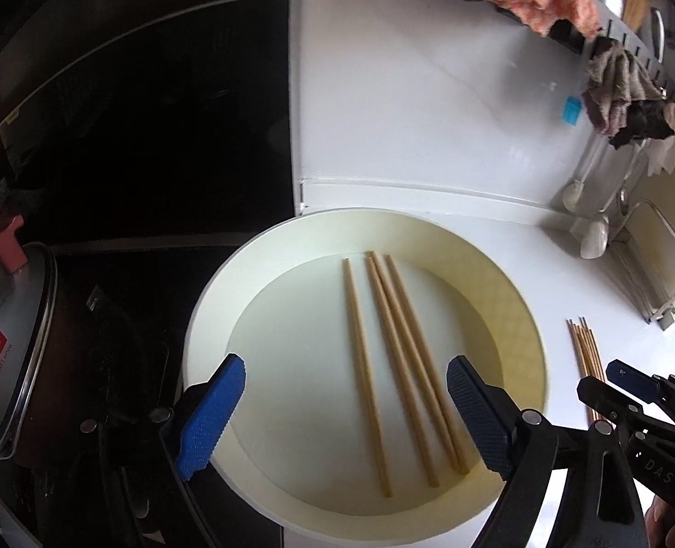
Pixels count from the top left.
Depth of the round cream basin at pixel (523, 314) from the viewer? A rough figure will do.
The depth is 9 inches.
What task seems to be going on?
moving chopsticks with grippers
When you look at this picture and think about how far things are from the camera, which would you say is nearer, the spot at pixel (112, 292) or the spot at pixel (213, 311)?
It looks like the spot at pixel (213, 311) is nearer.
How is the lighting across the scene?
It is uneven, with a bright white counter on the right and deep shadow on the left.
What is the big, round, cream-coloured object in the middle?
It is a large basin or bowl.
Compute the norm of the vector from the round cream basin at pixel (523, 314) to the black stovetop at pixel (161, 156). A rough figure will do.
Roughly 16 inches in a straight line.
What is the depth value of the black stovetop at pixel (161, 156)? A rough figure will do.
About 10 inches.
